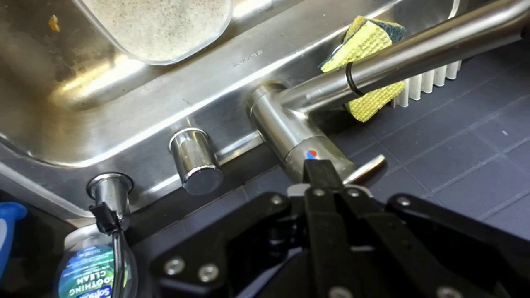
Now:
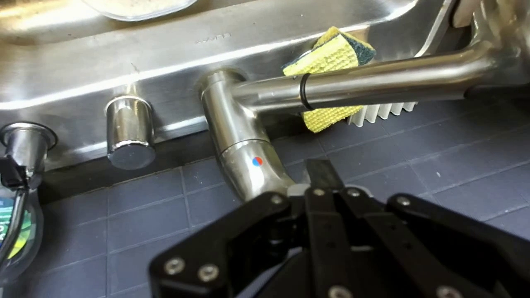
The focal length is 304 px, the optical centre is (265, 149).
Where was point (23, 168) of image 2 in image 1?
[114, 212]
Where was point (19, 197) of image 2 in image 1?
[115, 239]
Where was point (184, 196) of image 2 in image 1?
hidden
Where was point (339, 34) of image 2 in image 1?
[367, 21]
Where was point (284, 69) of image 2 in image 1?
[322, 68]
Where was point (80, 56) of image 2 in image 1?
[137, 105]
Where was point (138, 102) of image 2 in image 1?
[196, 132]
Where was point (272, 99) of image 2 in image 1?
[321, 96]
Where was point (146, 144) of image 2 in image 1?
[214, 166]
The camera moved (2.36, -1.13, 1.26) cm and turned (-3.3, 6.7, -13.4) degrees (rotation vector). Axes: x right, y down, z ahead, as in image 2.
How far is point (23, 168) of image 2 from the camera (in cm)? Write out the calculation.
Same point in image 1: (114, 212)
Lens distortion: small
Without the rotation = (114, 212) rotated by (3.3, -6.7, 13.4) degrees = (59, 155)
Parallax in x = 59 - 23 = 36 px
Pixels from centre = 59 - 265 = -206 px
Depth = (focal length × move right - pixels from centre × move ahead) / parallax = (304 × 2.36 - (-206) × 1.26) / 36 = (717.44 - (-259.56)) / 36 = 977 / 36 = 27.1 cm
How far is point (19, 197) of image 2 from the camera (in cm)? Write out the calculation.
Same point in image 1: (115, 239)
Lens distortion: small
Without the rotation = (115, 239) rotated by (3.3, -6.7, 13.4) degrees = (54, 183)
Parallax in x = 54 - 19 = 35 px
Pixels from centre = 54 - 265 = -211 px
Depth = (focal length × move right - pixels from centre × move ahead) / parallax = (304 × 2.36 - (-211) × 1.26) / 35 = (717.44 - (-265.86)) / 35 = 983.3 / 35 = 28.1 cm
